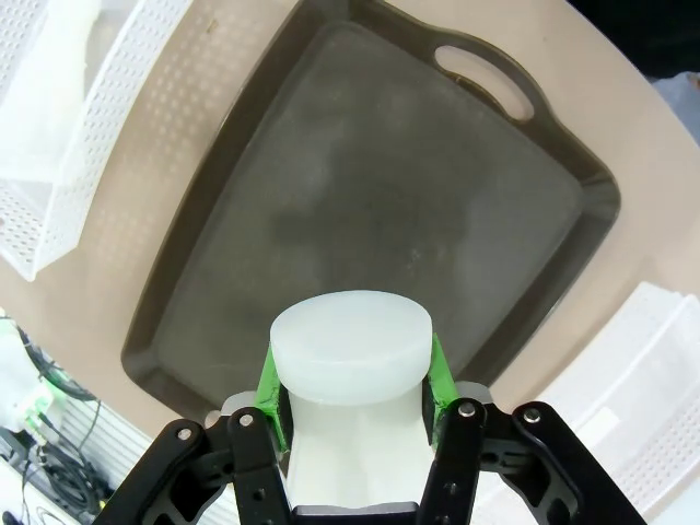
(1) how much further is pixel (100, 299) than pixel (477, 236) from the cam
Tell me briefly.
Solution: 4.6 cm farther.
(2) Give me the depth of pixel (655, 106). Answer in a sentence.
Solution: It's 24.8 cm away.
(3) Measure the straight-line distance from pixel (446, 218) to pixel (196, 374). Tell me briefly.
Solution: Around 26.4 cm, point to point.
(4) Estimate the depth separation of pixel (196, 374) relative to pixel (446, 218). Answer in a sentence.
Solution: Pixel (196, 374) sits 6.0 cm further back.
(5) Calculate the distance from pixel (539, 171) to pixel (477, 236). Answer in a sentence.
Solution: I get 7.2 cm.
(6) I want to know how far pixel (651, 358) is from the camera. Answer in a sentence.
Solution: It's 31.6 cm away.
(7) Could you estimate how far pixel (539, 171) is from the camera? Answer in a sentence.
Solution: The depth is 27.3 cm.
